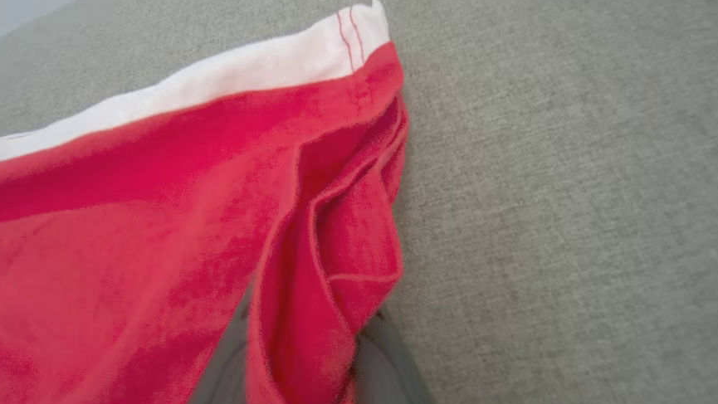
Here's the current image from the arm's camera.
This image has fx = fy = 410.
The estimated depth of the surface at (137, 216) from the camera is 12.7cm.
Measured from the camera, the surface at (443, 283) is 10.5cm away.
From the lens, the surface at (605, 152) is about 11.5cm away.
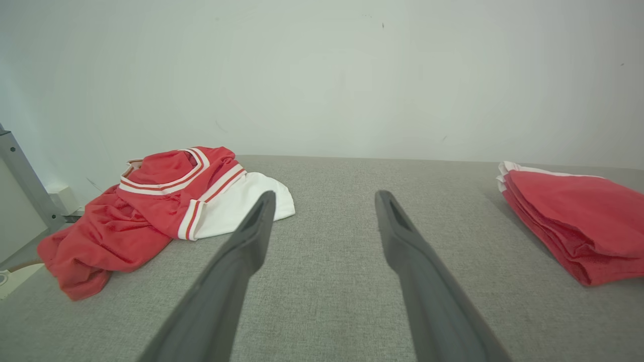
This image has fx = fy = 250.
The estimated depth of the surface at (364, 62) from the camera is 54.6cm.
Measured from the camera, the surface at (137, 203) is 28.5cm away.
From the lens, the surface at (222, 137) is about 64.2cm away.
